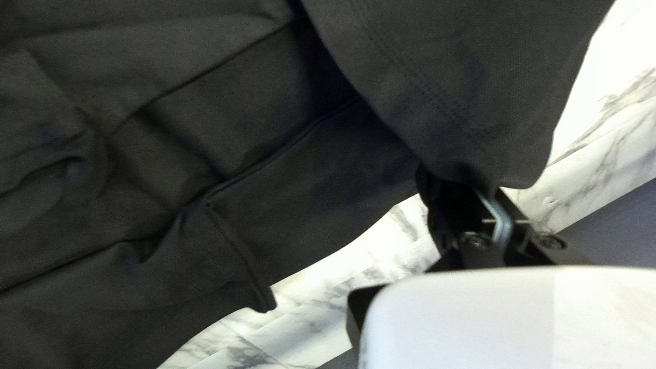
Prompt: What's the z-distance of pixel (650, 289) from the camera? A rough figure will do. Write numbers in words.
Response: seven centimetres

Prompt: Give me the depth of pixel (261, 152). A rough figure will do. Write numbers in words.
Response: twenty-one centimetres

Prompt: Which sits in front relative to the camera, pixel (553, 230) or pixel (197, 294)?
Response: pixel (197, 294)

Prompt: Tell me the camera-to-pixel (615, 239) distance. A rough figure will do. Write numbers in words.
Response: forty-five centimetres

